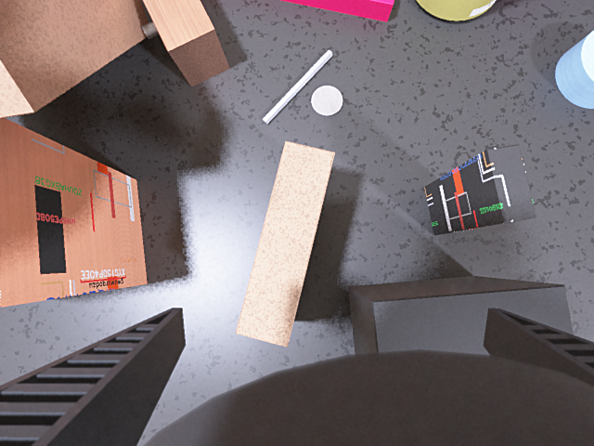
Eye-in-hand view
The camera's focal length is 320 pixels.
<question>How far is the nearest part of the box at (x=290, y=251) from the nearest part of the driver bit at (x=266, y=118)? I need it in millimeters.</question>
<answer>44 mm</answer>
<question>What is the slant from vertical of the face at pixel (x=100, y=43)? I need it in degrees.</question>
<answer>0 deg</answer>
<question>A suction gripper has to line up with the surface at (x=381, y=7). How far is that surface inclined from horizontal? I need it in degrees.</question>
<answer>89 deg</answer>
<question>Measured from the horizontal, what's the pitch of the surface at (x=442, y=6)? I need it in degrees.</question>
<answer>90 deg</answer>
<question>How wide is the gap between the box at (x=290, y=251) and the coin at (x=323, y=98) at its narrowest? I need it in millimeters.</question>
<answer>52 mm</answer>
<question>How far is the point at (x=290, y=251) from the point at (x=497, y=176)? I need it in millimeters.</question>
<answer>111 mm</answer>
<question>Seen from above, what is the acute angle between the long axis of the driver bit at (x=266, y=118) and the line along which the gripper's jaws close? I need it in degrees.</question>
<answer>48 deg</answer>
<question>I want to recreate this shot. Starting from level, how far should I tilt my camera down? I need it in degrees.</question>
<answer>83 deg</answer>
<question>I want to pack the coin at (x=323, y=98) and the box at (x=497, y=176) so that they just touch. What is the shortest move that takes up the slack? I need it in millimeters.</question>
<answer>90 mm</answer>
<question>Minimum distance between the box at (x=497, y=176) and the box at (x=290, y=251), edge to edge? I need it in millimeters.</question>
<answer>75 mm</answer>
